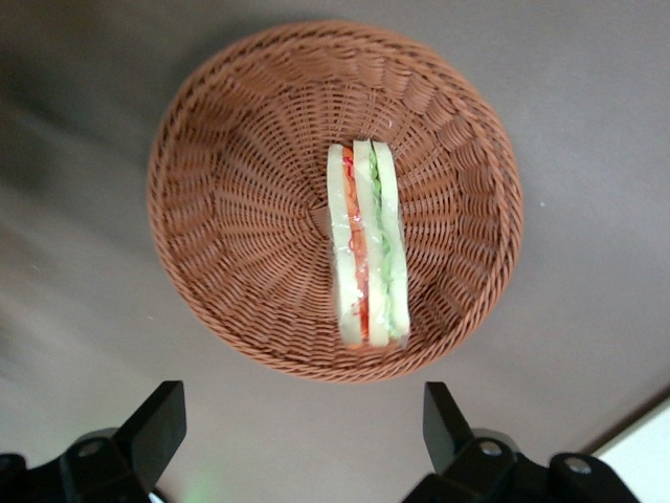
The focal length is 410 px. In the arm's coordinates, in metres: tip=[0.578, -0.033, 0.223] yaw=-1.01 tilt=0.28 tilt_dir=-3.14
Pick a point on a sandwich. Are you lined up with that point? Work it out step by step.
Sandwich: at (369, 245)
Spot straight below the gripper: (344, 267)
Offset right in the picture ≈ 0.016 m
Offset up in the picture ≈ 0.012 m
Picture right, in the arm's axes = (cos(yaw), sin(yaw)) = (cos(-1.01), sin(-1.01)) = (0.532, -0.847)
Picture up, in the arm's axes = (-sin(yaw), cos(yaw)) = (0.847, 0.532)
Move = offset right × picture right + offset up × picture up = 0.016 × (0.532, -0.847) + 0.012 × (0.847, 0.532) = (0.019, -0.007) m
Target = tip + move = (0.578, -0.033) + (0.019, -0.007) = (0.597, -0.040) m
Distance to move = √(0.019² + (-0.007)²) = 0.02025 m
Lined up (within 0.02 m)? 0.02025 ≥ 0.02, so no
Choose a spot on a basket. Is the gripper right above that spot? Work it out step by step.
Basket: at (238, 210)
Spot straight below the gripper: (344, 267)
Offset right in the picture ≈ -0.106 m
Offset up in the picture ≈ 0.010 m
Picture right, in the arm's axes = (cos(yaw), sin(yaw)) = (cos(-1.01), sin(-1.01)) = (0.532, -0.847)
Picture up, in the arm's axes = (-sin(yaw), cos(yaw)) = (0.847, 0.532)
Move = offset right × picture right + offset up × picture up = -0.106 × (0.532, -0.847) + 0.010 × (0.847, 0.532) = (-0.048, 0.095) m
Target = tip + move = (0.578, -0.033) + (-0.048, 0.095) = (0.530, 0.062) m
Distance to move = √((-0.048)² + 0.095²) = 0.106 m
Lined up (within 0.02 m)? 0.106 ≥ 0.02, so no
